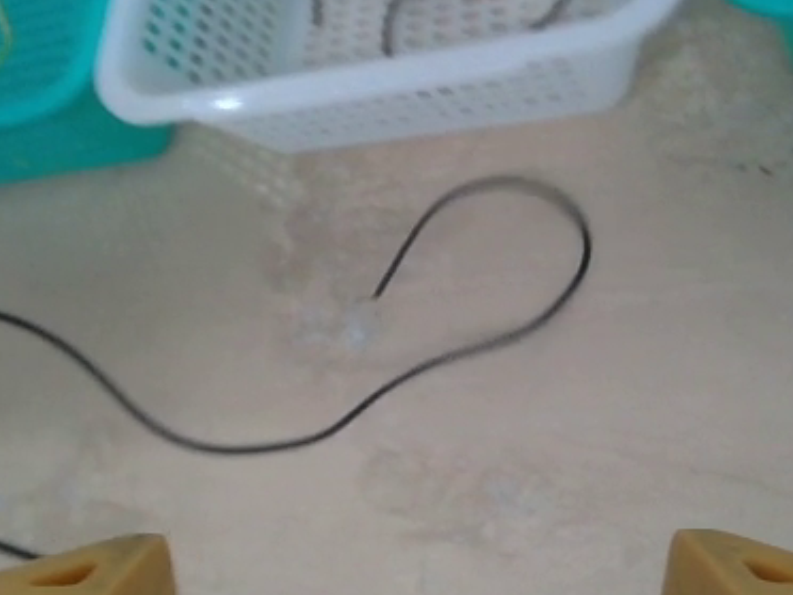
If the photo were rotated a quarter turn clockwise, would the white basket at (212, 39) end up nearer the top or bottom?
Top
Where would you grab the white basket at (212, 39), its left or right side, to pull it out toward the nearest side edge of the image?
Left
